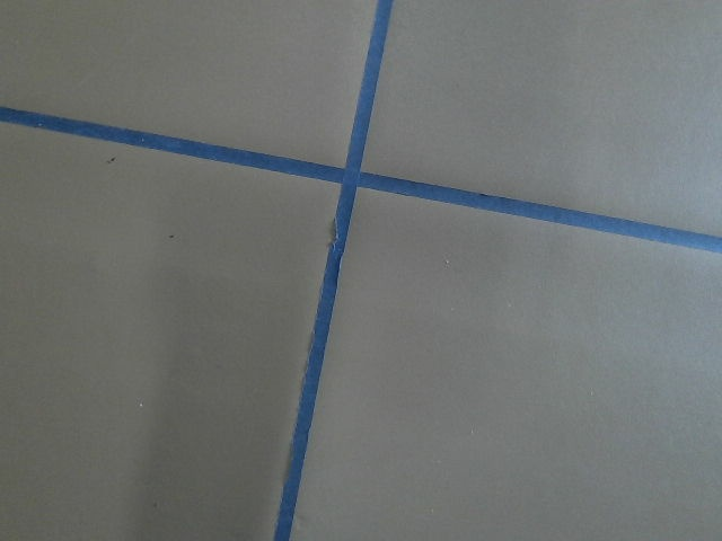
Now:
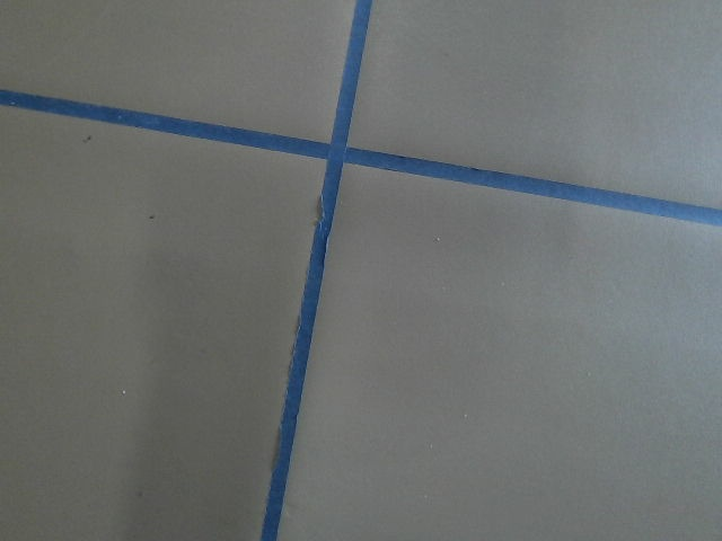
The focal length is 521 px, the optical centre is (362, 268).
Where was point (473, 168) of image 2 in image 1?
[481, 194]
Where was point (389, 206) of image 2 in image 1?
[401, 229]
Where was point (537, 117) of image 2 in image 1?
[543, 146]
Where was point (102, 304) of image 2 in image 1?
[121, 320]
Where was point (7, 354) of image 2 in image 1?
[28, 367]
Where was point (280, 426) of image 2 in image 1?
[292, 440]
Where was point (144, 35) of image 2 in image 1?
[168, 62]
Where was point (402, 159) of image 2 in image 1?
[413, 184]
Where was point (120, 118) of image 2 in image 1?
[143, 141]
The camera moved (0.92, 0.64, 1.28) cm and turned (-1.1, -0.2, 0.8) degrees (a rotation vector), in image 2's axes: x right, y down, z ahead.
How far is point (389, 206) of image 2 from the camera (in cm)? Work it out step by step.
Same point in image 1: (401, 229)
Lens distortion: small
With the camera's turn undone = (401, 229) rotated by (1.1, 0.2, -0.8) degrees = (402, 218)
Disparity in x = 402 − 389 = 13 px
Pixels from centre = 402 − 362 = 40 px
Depth = (focal length × move right − pixels from centre × move ahead) / disparity = (521 × 0.92 − 40 × 1.28) / 13 = (479.32 − 51.2) / 13 = 428.12 / 13 = 32.9 cm
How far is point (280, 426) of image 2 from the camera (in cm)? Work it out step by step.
Same point in image 1: (292, 440)
Lens distortion: small
With the camera's turn undone = (292, 440) rotated by (1.1, 0.2, -0.8) degrees = (297, 430)
Disparity in x = 297 − 280 = 17 px
Pixels from centre = 297 − 362 = -65 px
Depth = (focal length × move right − pixels from centre × move ahead) / disparity = (521 × 0.92 − (-65) × 1.28) / 17 = (479.32 − (-83.2)) / 17 = 562.52 / 17 = 33.1 cm
